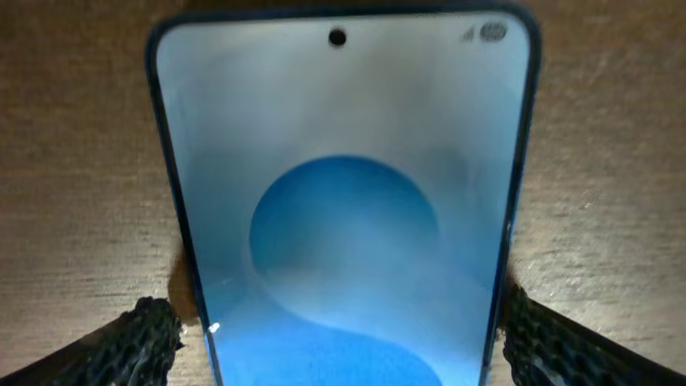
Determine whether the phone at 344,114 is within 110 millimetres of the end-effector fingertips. yes
